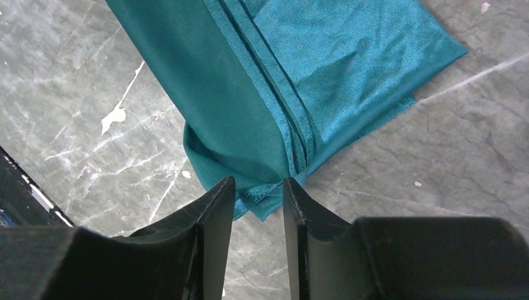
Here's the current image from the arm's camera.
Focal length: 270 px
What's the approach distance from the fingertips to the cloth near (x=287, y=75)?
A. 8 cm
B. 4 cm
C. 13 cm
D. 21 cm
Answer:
A
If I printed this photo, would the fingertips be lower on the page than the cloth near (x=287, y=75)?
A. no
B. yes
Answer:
B
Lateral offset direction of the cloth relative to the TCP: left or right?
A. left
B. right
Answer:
B
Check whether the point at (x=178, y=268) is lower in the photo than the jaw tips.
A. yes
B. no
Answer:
A
